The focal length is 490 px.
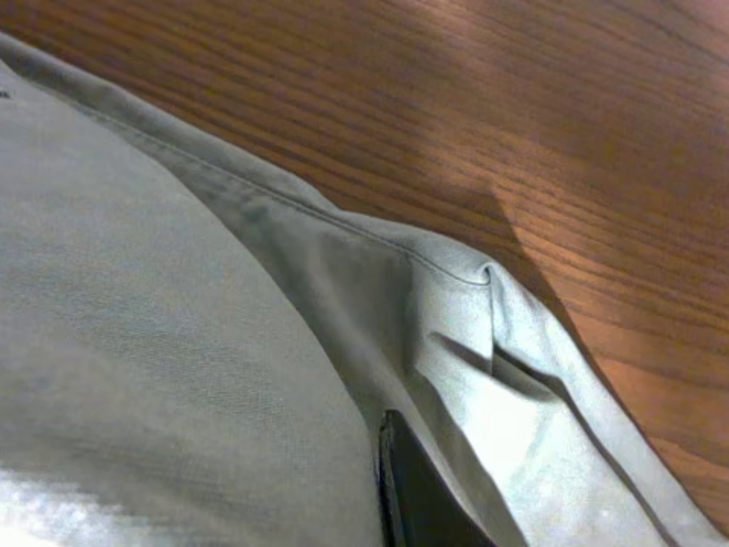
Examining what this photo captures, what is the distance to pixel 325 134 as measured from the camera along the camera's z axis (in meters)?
0.20

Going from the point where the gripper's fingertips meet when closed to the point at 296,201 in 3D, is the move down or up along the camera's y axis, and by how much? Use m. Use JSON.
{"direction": "up", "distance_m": 0.064}

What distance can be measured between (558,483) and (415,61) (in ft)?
0.66

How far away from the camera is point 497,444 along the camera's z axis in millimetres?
221

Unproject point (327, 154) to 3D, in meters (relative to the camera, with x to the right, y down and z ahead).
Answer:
(-0.015, -0.050, 0.204)

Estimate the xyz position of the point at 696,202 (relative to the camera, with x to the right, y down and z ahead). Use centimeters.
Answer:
(15.7, -3.3, 23.1)

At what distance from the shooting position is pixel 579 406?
229 mm

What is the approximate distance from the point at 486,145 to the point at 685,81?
101 millimetres

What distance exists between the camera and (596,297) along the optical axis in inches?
8.95

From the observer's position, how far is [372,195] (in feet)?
0.69

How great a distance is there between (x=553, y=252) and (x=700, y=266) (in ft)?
0.25

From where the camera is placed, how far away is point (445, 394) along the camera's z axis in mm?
212

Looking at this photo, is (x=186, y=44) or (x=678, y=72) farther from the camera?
(x=678, y=72)

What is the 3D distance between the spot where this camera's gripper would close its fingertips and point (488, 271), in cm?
13.2

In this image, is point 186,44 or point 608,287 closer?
point 186,44

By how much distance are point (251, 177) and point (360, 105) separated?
54 mm

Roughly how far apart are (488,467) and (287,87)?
18.6 cm

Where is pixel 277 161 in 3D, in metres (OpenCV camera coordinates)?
(-0.036, -0.046, 0.202)

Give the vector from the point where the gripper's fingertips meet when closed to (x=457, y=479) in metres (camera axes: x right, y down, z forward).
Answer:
(0.042, 0.057, 0.124)

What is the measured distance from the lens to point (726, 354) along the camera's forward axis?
0.24 meters

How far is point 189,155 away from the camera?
0.20 m

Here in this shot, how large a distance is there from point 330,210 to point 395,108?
0.05 m

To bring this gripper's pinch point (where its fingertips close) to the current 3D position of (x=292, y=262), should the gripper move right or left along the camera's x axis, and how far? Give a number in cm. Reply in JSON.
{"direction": "left", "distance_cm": 2.9}

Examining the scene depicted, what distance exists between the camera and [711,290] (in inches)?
9.28
